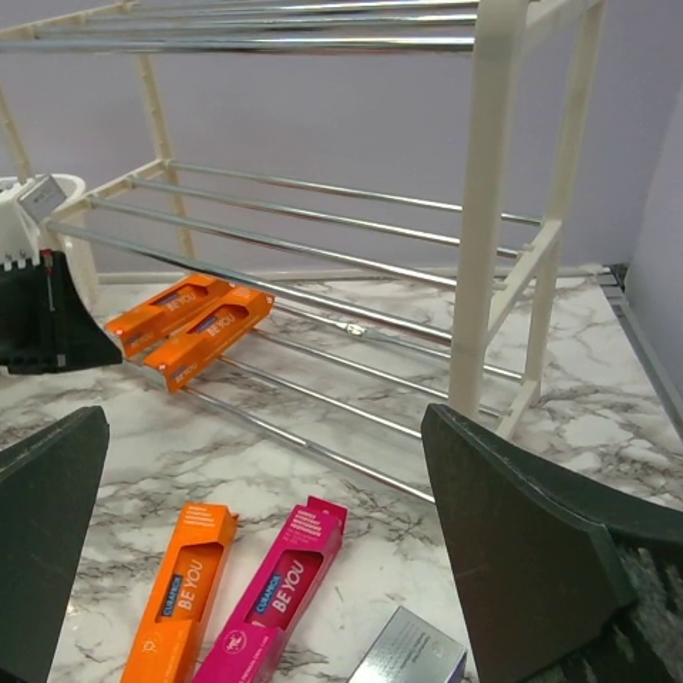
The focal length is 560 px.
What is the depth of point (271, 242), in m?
0.487
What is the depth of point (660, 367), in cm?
58.5
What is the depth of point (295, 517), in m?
0.435
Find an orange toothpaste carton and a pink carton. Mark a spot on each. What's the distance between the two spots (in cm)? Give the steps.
Orange toothpaste carton: pixel (241, 309), depth: about 63.8 cm
Pink carton: pixel (253, 639), depth: about 36.3 cm
Difference across the image: about 23.5 cm
Depth difference = 63.8 - 36.3 = 27.5 cm
Straight-line distance = sqrt(difference across the image^2 + depth difference^2) = sqrt(23.5^2 + 27.5^2) = 36.2 cm
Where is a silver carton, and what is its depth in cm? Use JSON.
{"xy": [411, 653], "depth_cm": 33.7}
